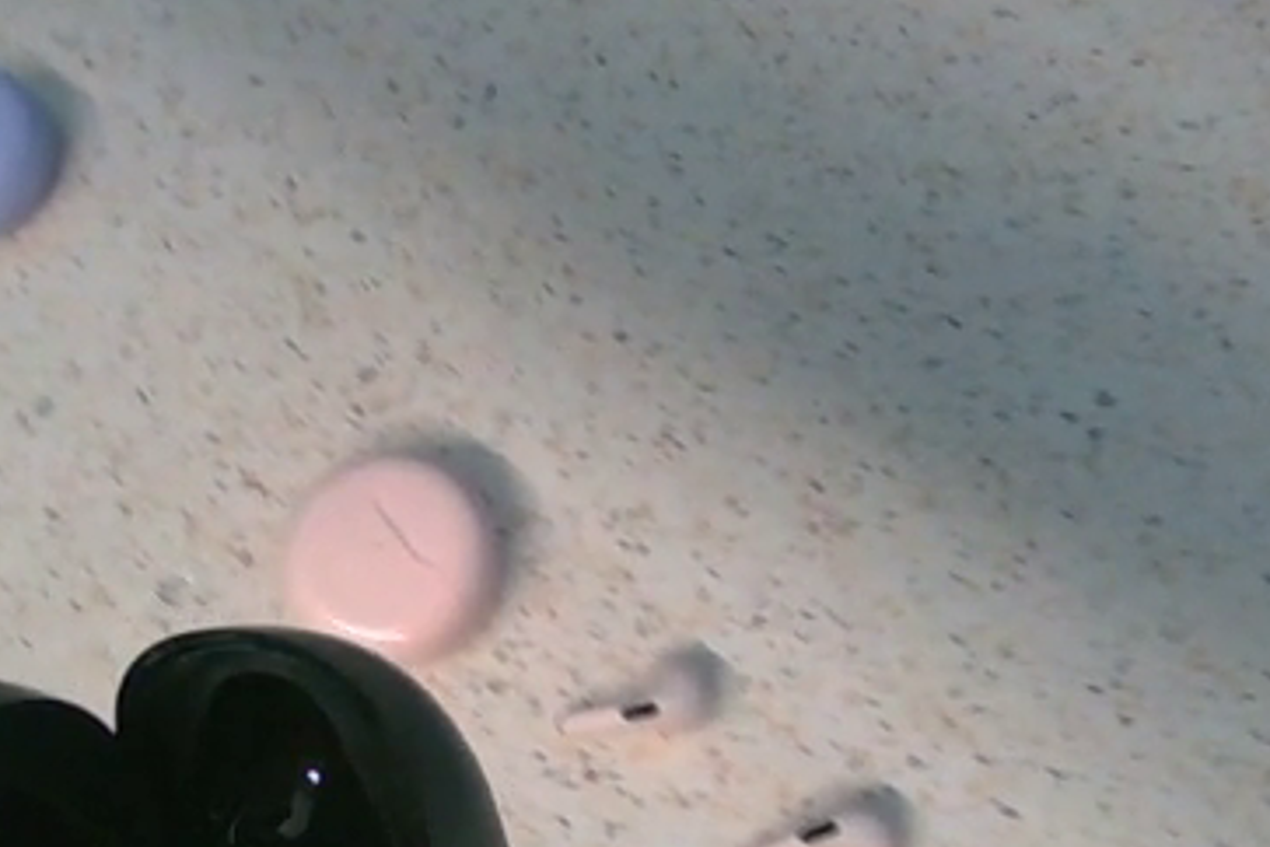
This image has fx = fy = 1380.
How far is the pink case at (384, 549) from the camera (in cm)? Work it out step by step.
Actual size ≈ 5.0 cm
Edge pixels: (297, 514), (501, 597)
Size in the image = √((501 - 297)² + (597 - 514)²) = 220 px
Distance = focal length × actual size / size in the image = 1380 × 5.0 / 220 = 31.4 cm
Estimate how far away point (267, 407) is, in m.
0.34
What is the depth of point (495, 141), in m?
0.35
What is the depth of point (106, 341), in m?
0.36
